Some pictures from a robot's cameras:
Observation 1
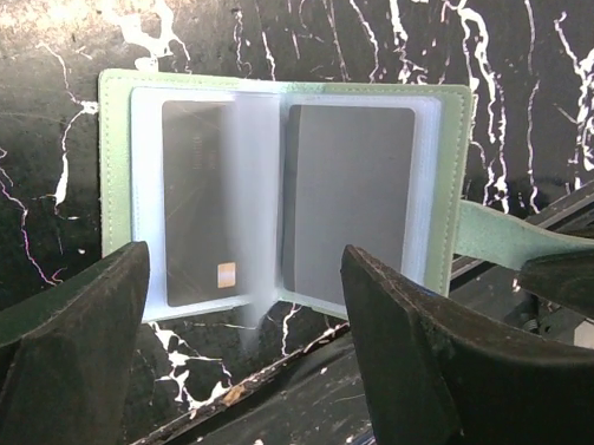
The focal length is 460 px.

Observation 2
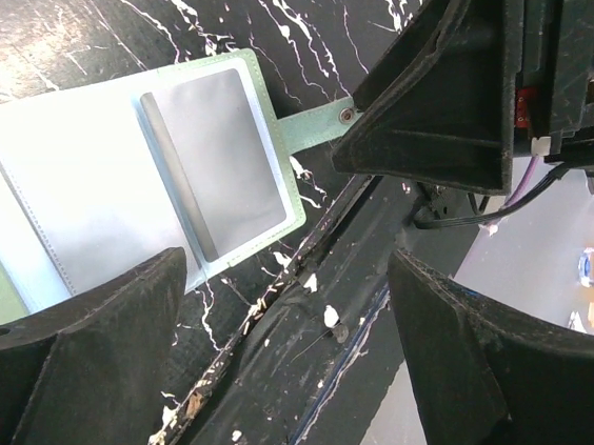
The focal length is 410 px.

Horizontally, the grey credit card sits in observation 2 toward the left.
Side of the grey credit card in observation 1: left.
